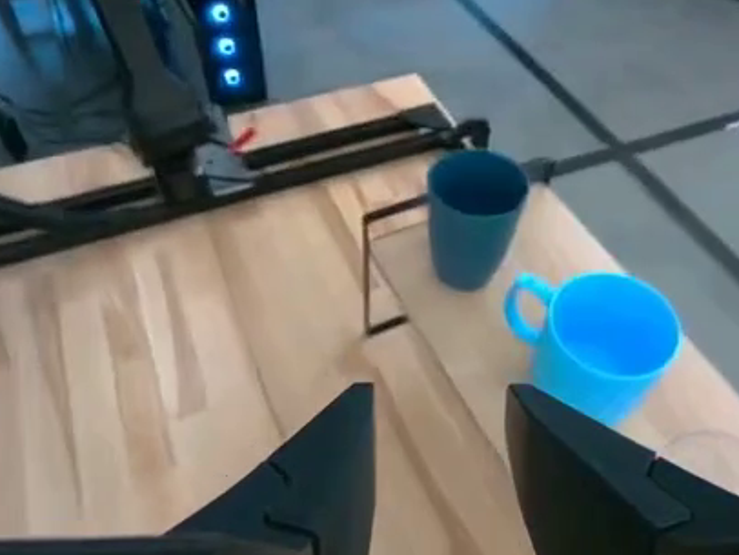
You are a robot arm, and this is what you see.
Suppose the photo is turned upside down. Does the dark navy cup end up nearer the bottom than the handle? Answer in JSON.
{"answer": "yes"}
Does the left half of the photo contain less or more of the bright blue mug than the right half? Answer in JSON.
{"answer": "less"}
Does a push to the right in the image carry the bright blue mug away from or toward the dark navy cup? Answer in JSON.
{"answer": "away from"}
